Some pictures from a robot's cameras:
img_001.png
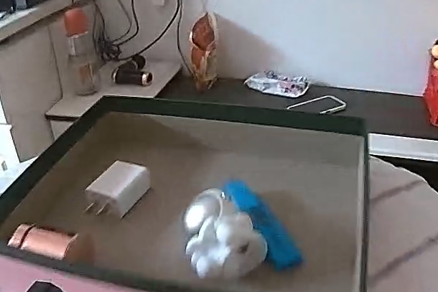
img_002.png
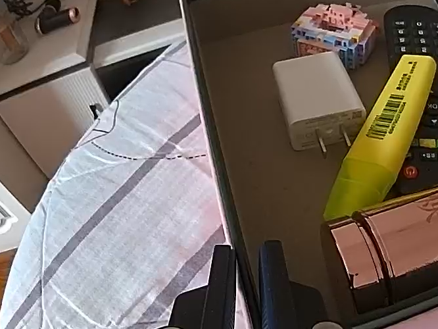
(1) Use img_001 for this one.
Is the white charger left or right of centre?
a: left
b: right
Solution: a
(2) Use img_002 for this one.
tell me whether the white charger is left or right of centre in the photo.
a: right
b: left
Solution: a
